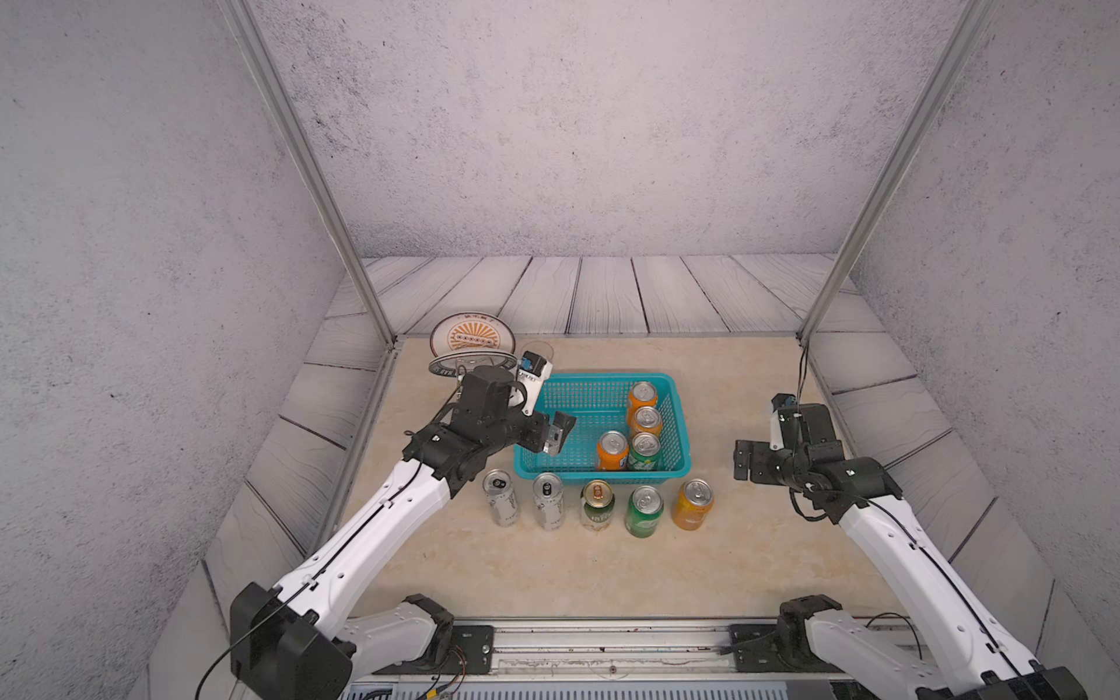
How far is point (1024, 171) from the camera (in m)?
0.660
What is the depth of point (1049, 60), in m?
0.624
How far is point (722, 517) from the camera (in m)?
0.901
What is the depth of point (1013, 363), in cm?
68.0
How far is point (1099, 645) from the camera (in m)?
0.572
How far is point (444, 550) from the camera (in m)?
0.862
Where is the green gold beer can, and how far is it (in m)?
(597, 496), 0.812 m
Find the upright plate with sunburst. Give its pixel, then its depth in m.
(455, 331), 1.034 m
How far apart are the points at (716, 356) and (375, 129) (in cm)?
94.8
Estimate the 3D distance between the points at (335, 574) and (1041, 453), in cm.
93.6
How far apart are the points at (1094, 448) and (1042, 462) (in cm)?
7.3
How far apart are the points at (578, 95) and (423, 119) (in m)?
0.302
